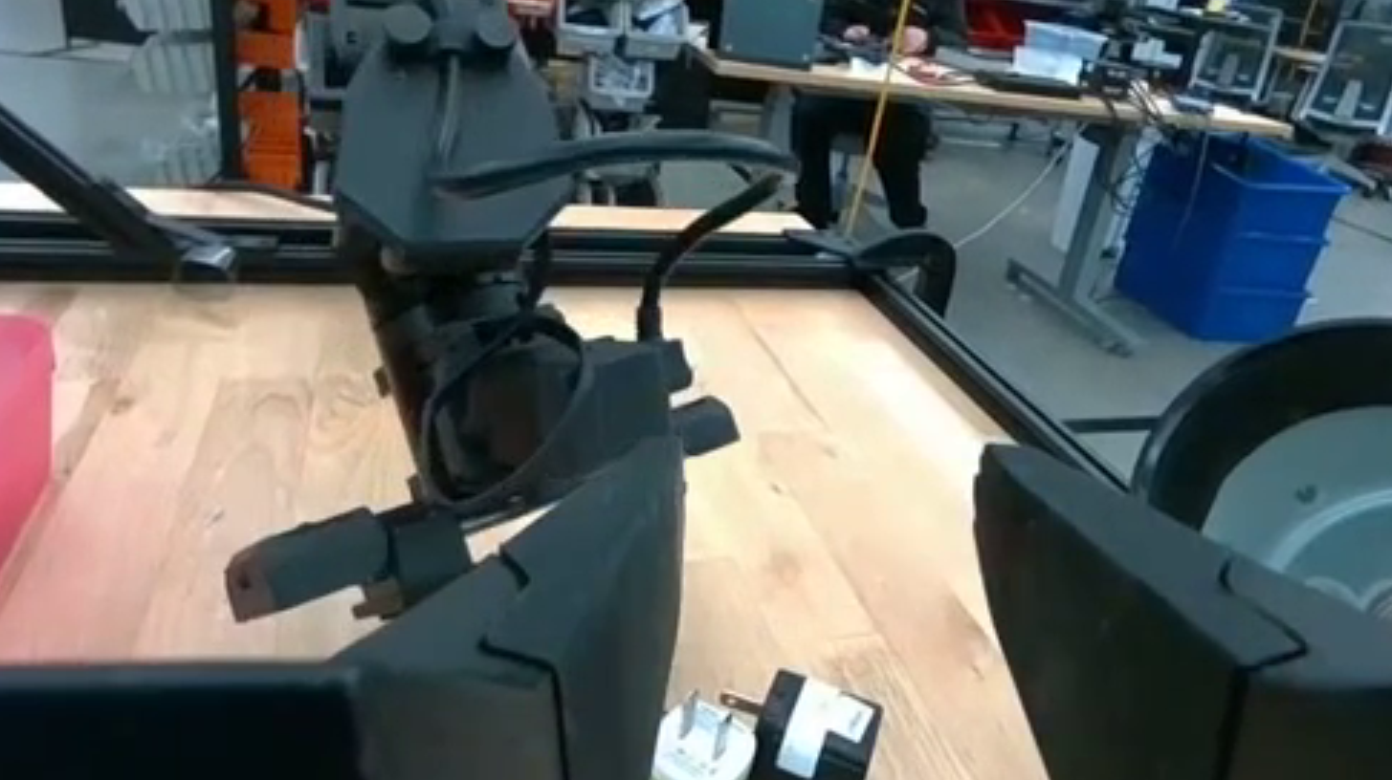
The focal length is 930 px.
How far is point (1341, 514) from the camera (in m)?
0.318
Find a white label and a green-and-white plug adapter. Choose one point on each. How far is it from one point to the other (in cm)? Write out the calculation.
White label: pixel (805, 735), depth ≈ 29.6 cm
Green-and-white plug adapter: pixel (704, 741), depth ≈ 28.2 cm
Difference in the image plane ≈ 3.2 cm
Depth difference = 29.6 - 28.2 = 1.4 cm
Total distance = √(difference in the image plane² + depth difference²) = √(3.2² + 1.4²) = 3.5 cm
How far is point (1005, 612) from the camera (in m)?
0.095
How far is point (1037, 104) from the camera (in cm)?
240.1
